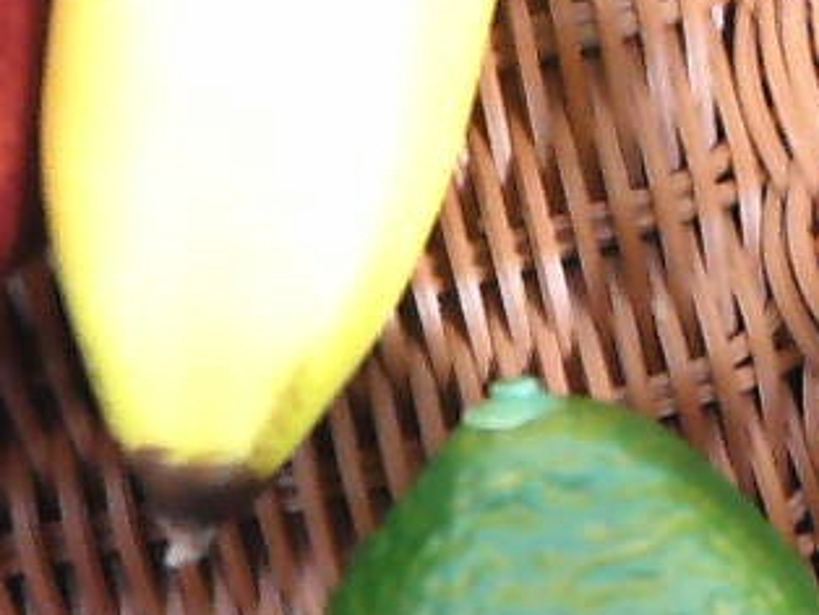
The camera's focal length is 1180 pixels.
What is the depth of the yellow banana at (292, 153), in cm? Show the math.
Physical size ≈ 3.8 cm
Endpoints: (44, 119), (452, 175)
Size in pixels = √((452 − 44)² + (175 − 119)²) = 412 px
Distance from the camera = focal length × physical size / size in pixels = 1180 × 3.8 / 412 = 10.9 cm
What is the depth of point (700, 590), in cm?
10.7
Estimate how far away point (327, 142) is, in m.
0.107
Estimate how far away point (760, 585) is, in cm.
11.1
